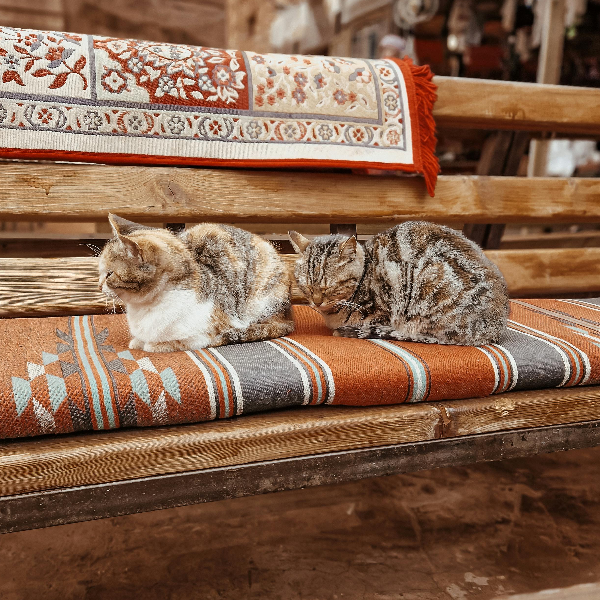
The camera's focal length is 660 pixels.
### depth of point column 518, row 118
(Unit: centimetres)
Close to 141.0 cm.

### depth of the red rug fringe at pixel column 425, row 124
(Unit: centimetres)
Close to 132.8 cm.

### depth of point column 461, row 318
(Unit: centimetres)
Close to 101.9 cm.

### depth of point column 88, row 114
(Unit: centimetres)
Close to 113.9 cm.

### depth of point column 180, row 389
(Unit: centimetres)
Close to 83.6 cm.

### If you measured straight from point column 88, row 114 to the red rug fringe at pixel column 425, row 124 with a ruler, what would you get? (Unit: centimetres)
Approximately 64.8 cm.

